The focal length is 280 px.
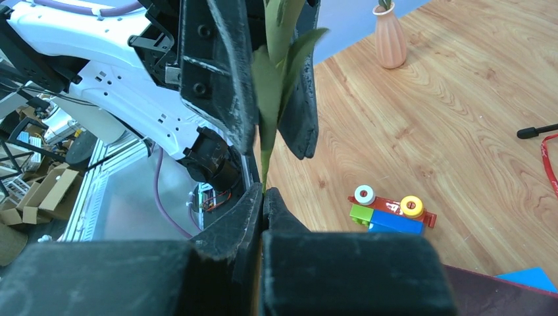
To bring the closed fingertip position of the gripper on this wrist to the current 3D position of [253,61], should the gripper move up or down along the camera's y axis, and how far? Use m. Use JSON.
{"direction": "up", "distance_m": 0.056}

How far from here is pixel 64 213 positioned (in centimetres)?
233.9

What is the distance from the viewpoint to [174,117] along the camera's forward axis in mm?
475

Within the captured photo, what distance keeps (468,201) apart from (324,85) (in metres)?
0.396

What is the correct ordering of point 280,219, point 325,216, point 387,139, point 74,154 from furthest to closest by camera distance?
point 74,154 → point 387,139 → point 325,216 → point 280,219

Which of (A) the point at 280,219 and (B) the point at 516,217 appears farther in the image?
(B) the point at 516,217

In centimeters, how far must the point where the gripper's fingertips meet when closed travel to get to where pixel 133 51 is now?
22.8

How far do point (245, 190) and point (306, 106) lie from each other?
1.566 ft

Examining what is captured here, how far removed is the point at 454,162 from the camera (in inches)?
16.93

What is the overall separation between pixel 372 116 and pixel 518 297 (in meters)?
0.351

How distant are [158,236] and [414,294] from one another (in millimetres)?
679

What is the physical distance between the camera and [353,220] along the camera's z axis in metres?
0.411

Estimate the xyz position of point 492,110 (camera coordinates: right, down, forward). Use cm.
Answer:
(34.9, -7.3, 45.0)

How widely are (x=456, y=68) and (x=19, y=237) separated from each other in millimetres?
3252

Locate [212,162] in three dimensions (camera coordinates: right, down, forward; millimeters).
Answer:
(-116, 11, 512)

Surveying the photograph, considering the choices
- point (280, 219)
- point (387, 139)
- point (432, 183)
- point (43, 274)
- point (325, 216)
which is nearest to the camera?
point (43, 274)

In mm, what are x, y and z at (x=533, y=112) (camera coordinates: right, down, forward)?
(387, -65, 420)

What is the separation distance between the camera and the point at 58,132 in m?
1.173

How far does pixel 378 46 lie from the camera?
1.895 feet

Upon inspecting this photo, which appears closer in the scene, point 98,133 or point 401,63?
point 401,63

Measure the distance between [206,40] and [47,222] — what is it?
9.871 feet

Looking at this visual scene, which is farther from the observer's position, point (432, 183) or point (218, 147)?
point (218, 147)

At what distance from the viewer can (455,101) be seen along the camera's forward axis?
1.609ft

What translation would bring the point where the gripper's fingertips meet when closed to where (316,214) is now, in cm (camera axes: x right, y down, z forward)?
(7.6, 8.1, 33.6)

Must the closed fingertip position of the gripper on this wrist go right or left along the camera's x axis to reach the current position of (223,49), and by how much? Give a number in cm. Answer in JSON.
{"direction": "left", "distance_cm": 2.0}

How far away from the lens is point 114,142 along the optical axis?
39.02 inches

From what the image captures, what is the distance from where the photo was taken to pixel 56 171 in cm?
243.7
